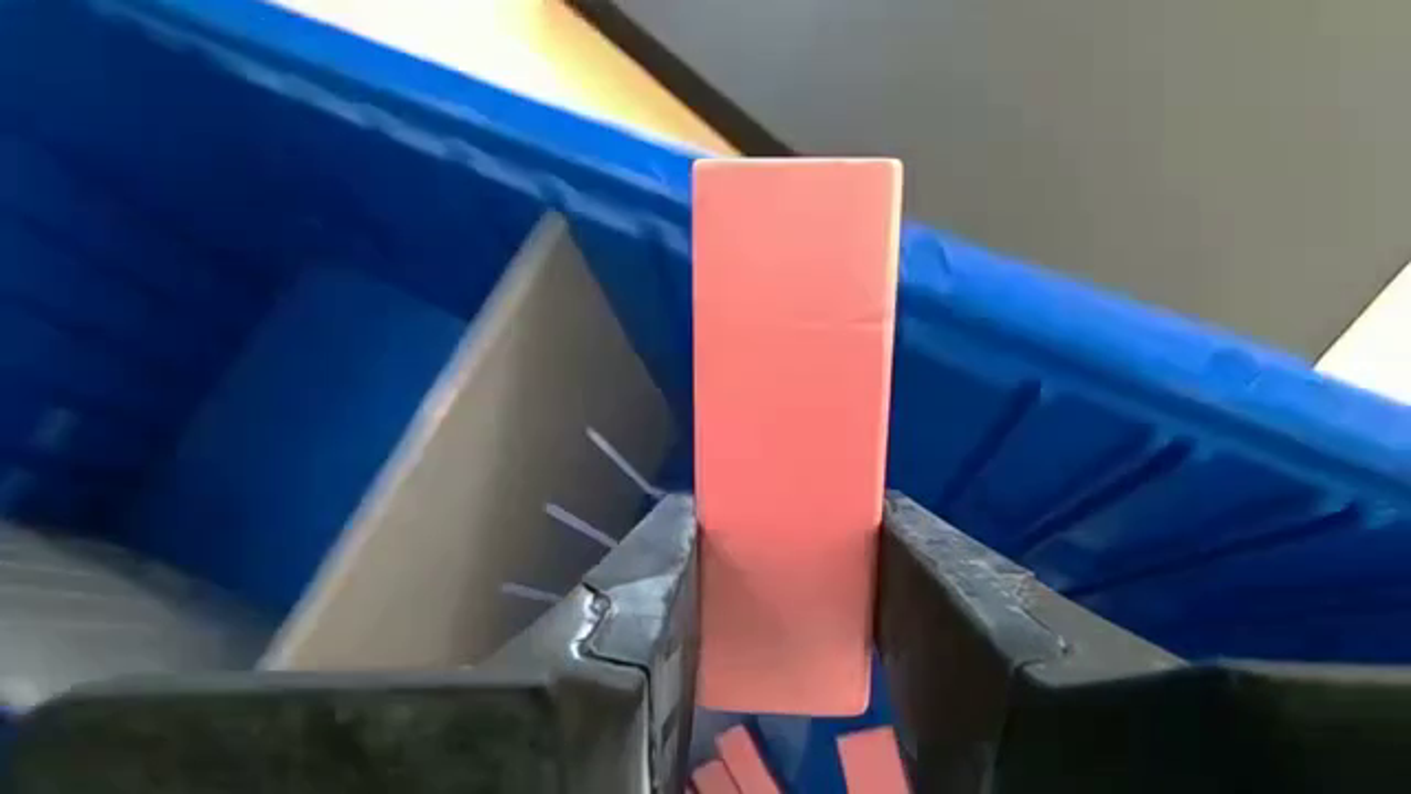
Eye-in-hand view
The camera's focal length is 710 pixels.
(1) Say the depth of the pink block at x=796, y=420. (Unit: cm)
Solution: 9.5 centimetres from the camera.
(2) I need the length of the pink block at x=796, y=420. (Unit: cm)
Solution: 7.6 centimetres or so.
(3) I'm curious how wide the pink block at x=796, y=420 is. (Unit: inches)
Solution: 1.0 inches or so.
